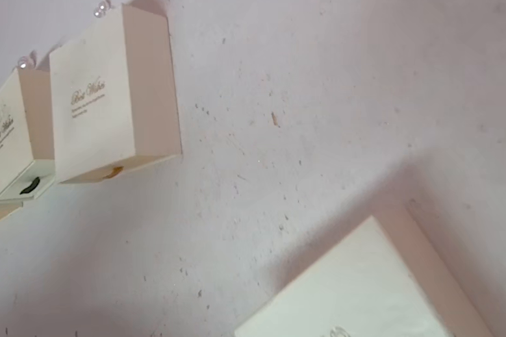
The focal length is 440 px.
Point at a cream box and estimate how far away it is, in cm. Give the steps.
Pixel: (18, 150)
Opposite edges: (12, 73), (19, 200)
Size in the image = sqrt((19 - 12)^2 + (200 - 73)^2) = 127 px
Physical size: about 10.0 cm
Distance = focal length * physical size / size in the image = 440 * 10.0 / 127 = 34.6 cm
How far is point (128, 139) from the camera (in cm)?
26.7
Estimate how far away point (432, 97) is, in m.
0.20
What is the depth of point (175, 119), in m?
0.29
